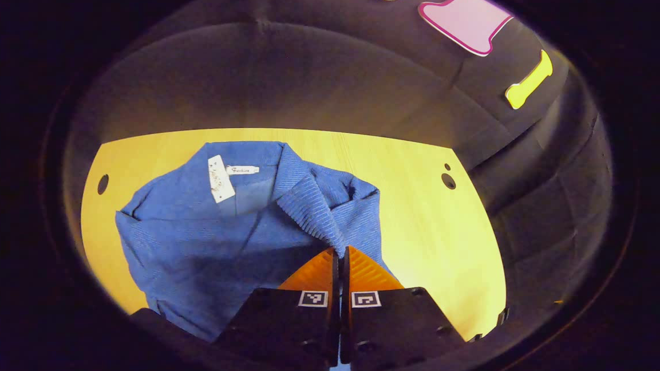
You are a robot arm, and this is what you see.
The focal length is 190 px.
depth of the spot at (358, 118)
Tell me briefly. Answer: Along the camera's viewing axis, the spot at (358, 118) is 36.6 cm out.
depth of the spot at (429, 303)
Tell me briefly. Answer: Along the camera's viewing axis, the spot at (429, 303) is 6.0 cm out.
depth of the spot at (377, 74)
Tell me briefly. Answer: Along the camera's viewing axis, the spot at (377, 74) is 24.0 cm out.
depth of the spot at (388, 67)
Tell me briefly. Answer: Along the camera's viewing axis, the spot at (388, 67) is 22.4 cm out.
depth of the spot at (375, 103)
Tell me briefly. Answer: Along the camera's viewing axis, the spot at (375, 103) is 31.5 cm out.
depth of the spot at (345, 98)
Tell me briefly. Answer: Along the camera's viewing axis, the spot at (345, 98) is 30.4 cm out.
